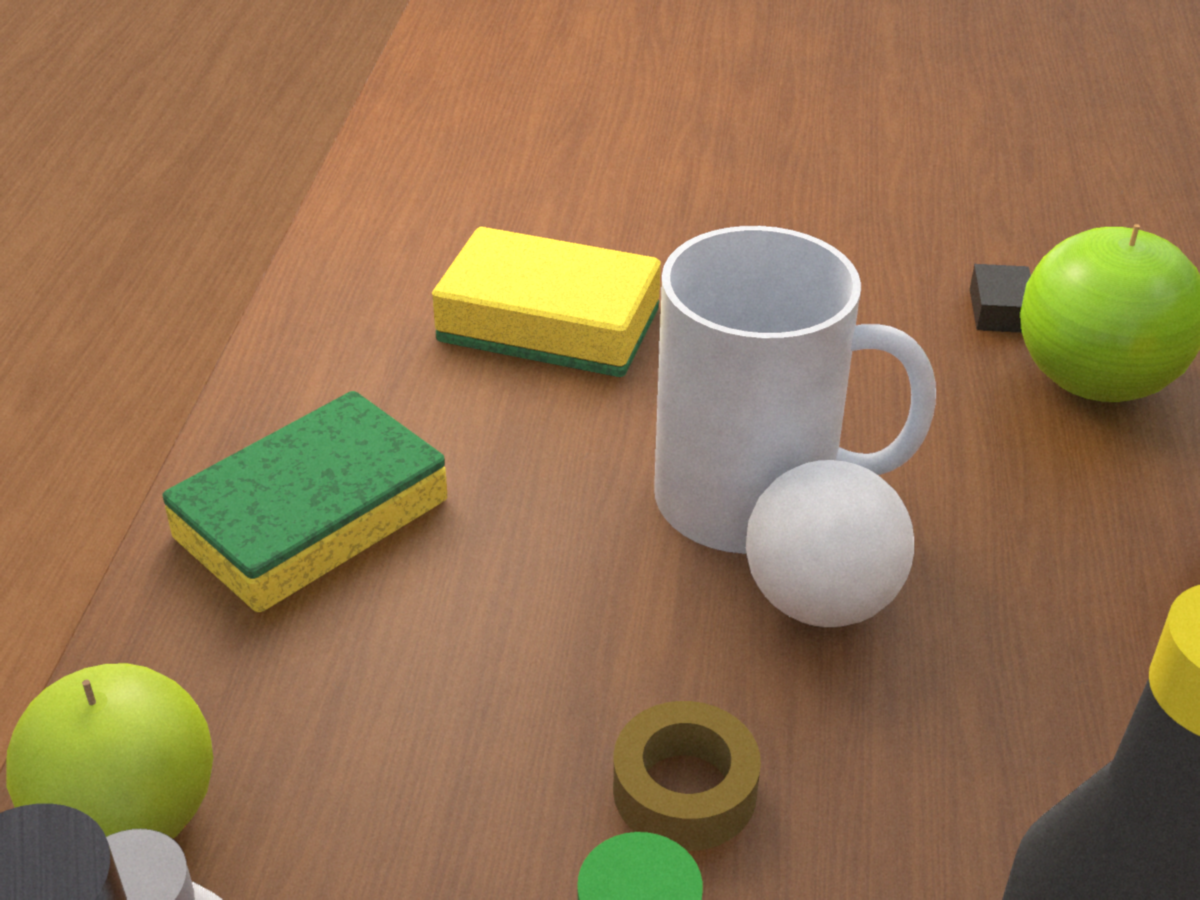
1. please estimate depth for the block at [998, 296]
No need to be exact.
78 centimeters
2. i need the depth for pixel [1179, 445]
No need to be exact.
72 centimeters
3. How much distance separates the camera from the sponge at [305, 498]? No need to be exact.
65 centimeters
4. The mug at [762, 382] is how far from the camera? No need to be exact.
60 centimeters
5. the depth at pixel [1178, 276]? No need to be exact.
70 centimeters
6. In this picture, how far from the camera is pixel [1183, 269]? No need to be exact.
70 centimeters
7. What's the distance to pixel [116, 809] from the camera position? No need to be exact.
51 centimeters
